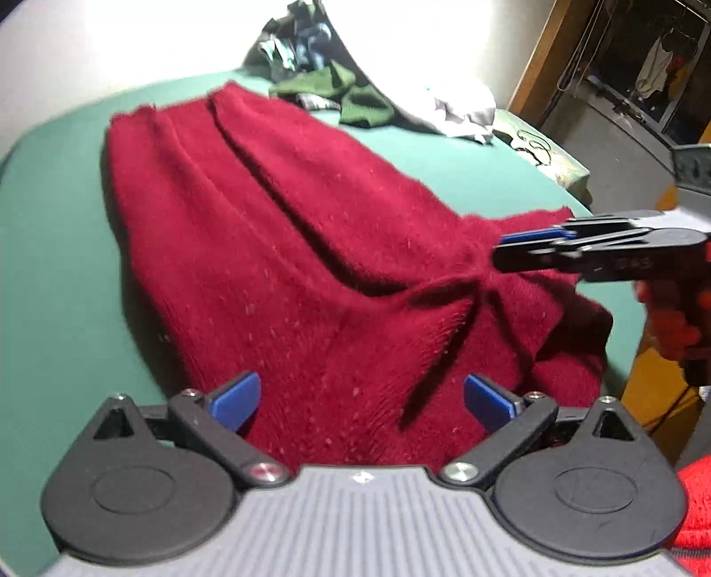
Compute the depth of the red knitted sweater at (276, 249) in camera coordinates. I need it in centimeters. It's 21.5 cm away.
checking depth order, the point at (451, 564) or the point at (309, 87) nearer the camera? The point at (451, 564) is the nearer one.
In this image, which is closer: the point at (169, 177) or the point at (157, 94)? The point at (169, 177) is the nearer one.
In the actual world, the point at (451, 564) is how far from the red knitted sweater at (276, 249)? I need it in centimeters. Around 20.6 cm.
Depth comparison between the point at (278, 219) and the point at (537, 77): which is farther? The point at (537, 77), by depth.
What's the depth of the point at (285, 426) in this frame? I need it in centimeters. I'd estimate 14.1 cm.
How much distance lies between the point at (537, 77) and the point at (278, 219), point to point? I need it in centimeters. I'd say 145.5 cm.
